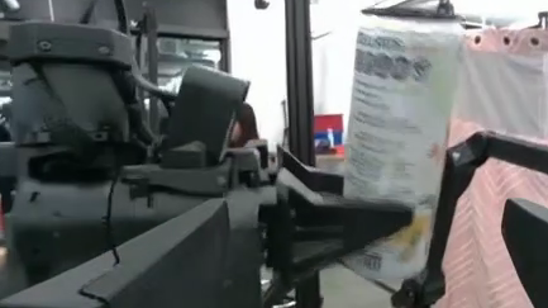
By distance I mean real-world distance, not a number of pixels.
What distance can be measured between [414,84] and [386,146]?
0.036 metres

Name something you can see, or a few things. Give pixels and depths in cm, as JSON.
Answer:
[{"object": "can", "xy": [398, 155], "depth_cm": 21.8}]

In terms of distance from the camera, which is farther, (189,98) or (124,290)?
(189,98)

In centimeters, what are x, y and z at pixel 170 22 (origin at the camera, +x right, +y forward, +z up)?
(-101.4, 419.8, 130.9)

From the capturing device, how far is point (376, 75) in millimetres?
213

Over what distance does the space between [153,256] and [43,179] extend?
0.173 metres

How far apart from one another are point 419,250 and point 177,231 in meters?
0.186

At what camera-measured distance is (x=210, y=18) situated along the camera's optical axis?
4.273m

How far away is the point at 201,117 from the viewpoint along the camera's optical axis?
0.221 m

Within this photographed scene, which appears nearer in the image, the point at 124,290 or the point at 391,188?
the point at 124,290

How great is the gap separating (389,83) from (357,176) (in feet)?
0.183

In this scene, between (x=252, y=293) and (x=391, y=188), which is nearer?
(x=252, y=293)

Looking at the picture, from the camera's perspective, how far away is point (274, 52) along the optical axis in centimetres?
408.1

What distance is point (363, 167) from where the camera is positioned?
0.227 m

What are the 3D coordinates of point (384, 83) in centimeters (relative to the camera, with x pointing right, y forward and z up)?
(5.9, 21.2, 3.8)

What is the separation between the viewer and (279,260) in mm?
211

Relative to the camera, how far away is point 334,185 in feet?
0.894

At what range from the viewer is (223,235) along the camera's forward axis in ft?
0.352
